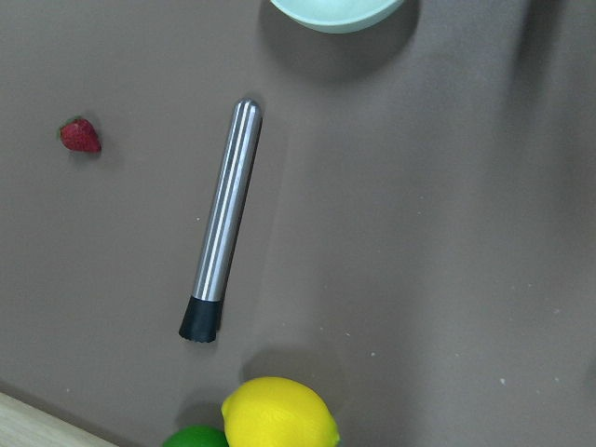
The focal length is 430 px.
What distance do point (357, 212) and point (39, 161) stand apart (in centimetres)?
32.2

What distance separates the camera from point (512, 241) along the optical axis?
0.323 m

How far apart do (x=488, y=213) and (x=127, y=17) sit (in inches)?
14.57

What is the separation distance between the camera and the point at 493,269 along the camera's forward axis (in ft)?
1.069

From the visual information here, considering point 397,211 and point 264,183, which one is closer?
point 397,211

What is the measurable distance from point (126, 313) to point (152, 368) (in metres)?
0.056

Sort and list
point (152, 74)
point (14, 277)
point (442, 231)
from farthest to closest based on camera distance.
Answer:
point (14, 277), point (152, 74), point (442, 231)

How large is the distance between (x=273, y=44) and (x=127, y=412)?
1.182 feet

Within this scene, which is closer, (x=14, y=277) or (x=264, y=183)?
(x=264, y=183)

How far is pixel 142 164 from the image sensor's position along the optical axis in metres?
0.402

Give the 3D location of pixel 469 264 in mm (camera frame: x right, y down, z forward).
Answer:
(131, 32, 330)

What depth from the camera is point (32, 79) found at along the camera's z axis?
0.436 meters

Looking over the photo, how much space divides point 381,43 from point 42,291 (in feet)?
1.296

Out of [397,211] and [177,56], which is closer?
[397,211]

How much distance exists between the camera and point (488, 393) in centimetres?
32.5

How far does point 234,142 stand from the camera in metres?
0.358

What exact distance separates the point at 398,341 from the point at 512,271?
0.102m

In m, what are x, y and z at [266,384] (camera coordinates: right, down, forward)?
(-0.025, 0.124, 0.328)

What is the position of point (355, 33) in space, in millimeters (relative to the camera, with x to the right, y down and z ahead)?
(46, -155, 355)

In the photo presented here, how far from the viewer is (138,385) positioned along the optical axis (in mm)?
399

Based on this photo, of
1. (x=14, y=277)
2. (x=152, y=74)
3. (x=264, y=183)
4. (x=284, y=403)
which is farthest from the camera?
(x=14, y=277)

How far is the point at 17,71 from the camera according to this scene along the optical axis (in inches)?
17.35

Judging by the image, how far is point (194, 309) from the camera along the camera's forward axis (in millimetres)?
359
